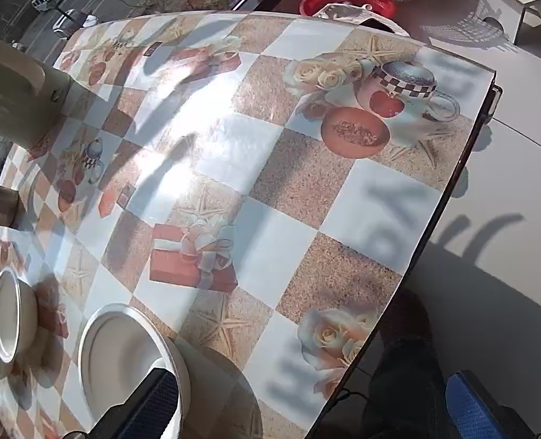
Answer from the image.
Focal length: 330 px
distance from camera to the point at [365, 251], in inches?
8.3 in
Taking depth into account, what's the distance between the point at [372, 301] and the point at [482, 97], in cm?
17.5 cm
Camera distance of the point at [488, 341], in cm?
58.2 cm
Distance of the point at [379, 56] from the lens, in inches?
9.5 in
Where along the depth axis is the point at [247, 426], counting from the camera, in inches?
8.3 in
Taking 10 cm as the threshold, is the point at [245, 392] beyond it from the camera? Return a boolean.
true
